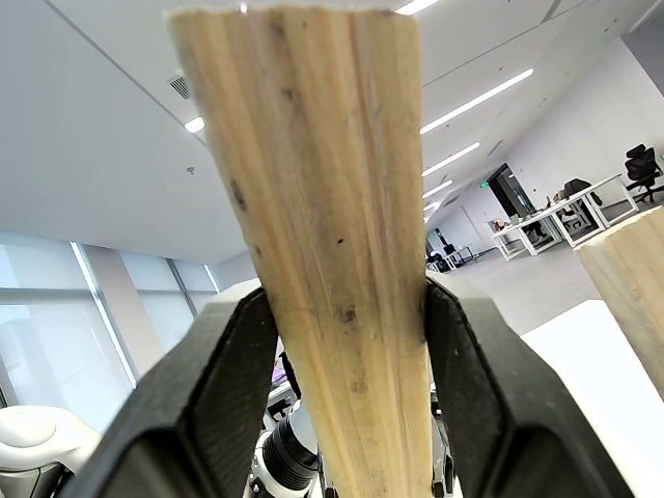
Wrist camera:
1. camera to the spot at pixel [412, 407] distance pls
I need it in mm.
100 mm
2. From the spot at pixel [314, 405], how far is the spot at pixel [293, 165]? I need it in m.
0.072 m
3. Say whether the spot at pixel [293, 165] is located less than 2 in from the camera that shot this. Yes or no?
no
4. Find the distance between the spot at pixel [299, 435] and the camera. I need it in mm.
316 mm
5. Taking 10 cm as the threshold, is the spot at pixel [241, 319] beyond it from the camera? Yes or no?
no
